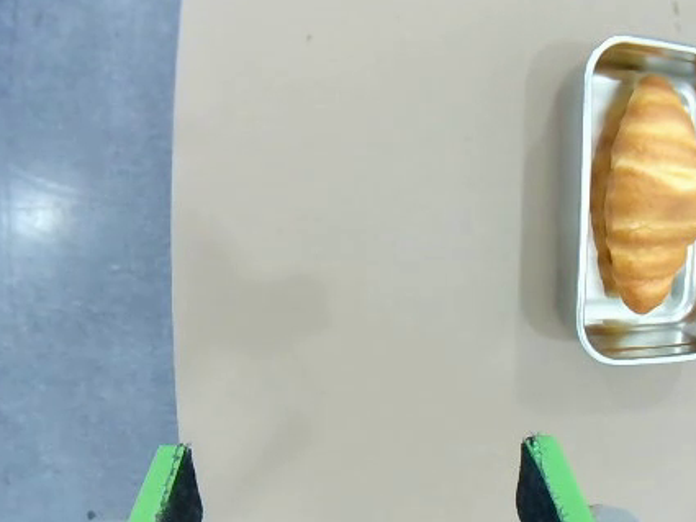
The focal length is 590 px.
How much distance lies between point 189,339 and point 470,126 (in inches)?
8.40

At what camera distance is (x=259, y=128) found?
1.109 ft

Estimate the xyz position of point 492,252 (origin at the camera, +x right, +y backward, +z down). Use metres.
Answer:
(0.088, -0.357, -0.005)

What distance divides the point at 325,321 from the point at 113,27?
103.8 cm

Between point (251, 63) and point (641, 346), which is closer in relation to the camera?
point (251, 63)

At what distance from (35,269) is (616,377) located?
3.878 feet

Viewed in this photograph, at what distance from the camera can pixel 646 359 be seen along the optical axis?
1.095 feet

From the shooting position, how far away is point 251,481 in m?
0.371

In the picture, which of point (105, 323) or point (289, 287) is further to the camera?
point (105, 323)

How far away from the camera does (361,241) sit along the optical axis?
0.352m

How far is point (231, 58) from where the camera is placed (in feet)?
1.085

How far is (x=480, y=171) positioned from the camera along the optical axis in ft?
1.146

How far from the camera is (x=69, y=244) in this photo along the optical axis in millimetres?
1174

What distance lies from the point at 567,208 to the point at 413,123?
11.1 centimetres

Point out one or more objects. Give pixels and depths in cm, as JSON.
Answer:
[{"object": "uncovered steel tin", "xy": [668, 339], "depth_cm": 36.1}, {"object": "tan bench", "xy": [359, 187], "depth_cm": 34.7}]

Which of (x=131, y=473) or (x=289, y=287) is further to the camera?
(x=131, y=473)

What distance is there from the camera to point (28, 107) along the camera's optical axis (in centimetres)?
112.7

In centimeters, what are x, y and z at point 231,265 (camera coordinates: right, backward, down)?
(-6.9, -34.9, 0.3)
